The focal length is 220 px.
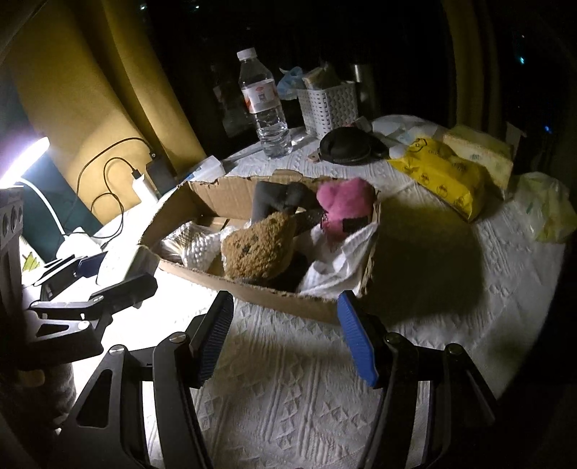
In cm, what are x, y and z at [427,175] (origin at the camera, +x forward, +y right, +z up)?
(24.2, 18.5, 7.9)

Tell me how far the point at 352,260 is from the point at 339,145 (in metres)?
0.239

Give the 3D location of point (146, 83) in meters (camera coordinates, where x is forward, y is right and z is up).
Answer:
(0.260, -0.241, 0.263)

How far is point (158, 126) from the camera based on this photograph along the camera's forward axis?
1.101 ft

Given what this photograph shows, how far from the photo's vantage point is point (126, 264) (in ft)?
0.447

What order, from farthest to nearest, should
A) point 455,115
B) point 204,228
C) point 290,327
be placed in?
point 455,115
point 204,228
point 290,327

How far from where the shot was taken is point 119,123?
0.282 meters

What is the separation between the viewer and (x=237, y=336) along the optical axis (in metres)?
0.203

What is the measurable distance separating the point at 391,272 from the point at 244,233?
0.498 ft

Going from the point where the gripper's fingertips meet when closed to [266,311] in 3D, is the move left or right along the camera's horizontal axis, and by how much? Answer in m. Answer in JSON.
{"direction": "left", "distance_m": 0.021}

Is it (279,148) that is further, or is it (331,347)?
(279,148)

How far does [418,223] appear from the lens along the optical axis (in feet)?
0.788

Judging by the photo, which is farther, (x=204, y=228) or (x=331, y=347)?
(x=204, y=228)

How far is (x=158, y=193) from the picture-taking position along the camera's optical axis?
38.8cm

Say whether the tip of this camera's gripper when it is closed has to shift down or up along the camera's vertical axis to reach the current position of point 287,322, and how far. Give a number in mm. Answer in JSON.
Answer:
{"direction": "down", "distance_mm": 47}

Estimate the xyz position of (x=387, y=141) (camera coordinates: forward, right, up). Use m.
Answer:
(0.356, 0.188, 0.175)

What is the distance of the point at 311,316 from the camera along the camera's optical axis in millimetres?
184

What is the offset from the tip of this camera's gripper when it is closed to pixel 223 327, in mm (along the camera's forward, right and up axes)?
(-28, -32, -9)

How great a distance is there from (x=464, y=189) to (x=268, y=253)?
244 millimetres

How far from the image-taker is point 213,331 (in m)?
0.087

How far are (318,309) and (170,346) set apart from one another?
11.3cm

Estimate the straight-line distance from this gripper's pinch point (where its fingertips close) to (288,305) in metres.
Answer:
0.047

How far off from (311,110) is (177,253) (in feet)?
1.210

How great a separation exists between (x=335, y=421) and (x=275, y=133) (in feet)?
1.429

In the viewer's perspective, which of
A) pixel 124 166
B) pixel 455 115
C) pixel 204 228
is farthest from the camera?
pixel 455 115

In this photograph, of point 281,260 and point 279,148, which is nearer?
point 281,260

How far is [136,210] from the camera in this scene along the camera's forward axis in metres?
0.417
